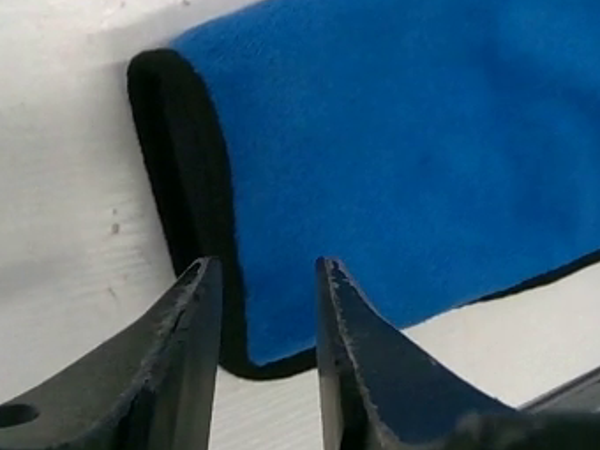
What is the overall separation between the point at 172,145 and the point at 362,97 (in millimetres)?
69

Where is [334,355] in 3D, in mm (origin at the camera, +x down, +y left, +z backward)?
(17, -5, -93)

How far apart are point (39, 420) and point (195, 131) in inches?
5.43

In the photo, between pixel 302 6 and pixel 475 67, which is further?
pixel 475 67

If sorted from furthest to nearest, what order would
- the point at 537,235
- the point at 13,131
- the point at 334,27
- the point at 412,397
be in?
the point at 537,235
the point at 334,27
the point at 13,131
the point at 412,397

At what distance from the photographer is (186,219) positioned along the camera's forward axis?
0.221 meters

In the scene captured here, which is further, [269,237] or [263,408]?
[263,408]

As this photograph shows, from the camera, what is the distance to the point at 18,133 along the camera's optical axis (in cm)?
20.2

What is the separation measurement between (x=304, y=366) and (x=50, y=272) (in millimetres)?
98

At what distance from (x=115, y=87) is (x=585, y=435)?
0.198 metres

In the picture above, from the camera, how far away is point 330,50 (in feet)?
0.732

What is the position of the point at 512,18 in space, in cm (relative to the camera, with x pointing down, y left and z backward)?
(-8.1, -8.3, -26.1)

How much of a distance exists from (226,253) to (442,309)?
0.097 m

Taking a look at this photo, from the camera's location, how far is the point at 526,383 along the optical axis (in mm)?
330

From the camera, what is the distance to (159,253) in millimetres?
231

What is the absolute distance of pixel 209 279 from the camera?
0.127m

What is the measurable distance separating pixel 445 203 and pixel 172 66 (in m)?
0.126

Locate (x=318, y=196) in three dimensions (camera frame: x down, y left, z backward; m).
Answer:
(-0.010, -0.006, -0.232)

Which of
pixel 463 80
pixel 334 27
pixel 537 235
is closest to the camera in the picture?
pixel 334 27

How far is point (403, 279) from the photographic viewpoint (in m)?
0.259

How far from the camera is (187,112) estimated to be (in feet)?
0.650

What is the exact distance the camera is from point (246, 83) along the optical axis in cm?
20.6

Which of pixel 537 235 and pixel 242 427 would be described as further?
pixel 537 235
